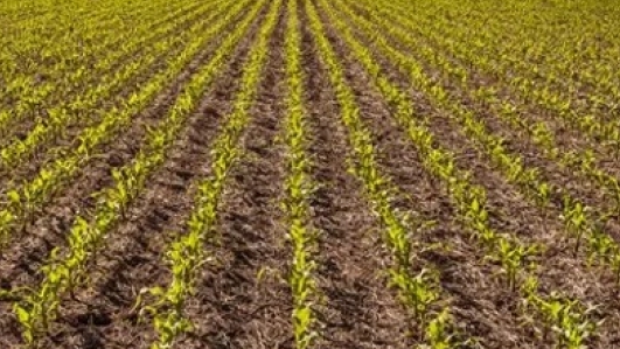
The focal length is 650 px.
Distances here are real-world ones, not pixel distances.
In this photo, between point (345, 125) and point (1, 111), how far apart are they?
6783 millimetres

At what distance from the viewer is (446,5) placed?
125ft

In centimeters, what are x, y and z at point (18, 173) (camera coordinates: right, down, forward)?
(-426, -1, 945)

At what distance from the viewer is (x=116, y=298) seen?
20.1ft

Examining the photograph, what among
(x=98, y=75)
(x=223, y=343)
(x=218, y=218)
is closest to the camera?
(x=223, y=343)

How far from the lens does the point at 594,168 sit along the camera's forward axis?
9.87 metres

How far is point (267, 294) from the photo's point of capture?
248 inches

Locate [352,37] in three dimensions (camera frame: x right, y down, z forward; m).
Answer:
(1.53, -4.97, 24.17)

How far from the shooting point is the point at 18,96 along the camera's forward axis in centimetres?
1415

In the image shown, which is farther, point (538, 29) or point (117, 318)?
point (538, 29)

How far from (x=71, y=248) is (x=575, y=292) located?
196 inches

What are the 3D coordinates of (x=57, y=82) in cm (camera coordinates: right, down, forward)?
(-605, -220, 1568)

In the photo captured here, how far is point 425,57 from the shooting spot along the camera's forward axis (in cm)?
1997

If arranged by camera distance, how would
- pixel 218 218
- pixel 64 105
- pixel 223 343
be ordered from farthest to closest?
pixel 64 105 > pixel 218 218 > pixel 223 343

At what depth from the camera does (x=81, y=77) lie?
52.7ft

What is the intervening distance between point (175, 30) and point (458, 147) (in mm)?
17196

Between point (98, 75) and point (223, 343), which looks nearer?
point (223, 343)

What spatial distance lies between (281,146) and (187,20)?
19.7 metres

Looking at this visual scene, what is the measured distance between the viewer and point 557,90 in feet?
52.8

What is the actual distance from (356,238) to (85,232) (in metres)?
3.02

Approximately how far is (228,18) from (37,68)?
13.8 meters

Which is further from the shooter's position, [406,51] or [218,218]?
[406,51]

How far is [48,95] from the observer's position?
14.4m
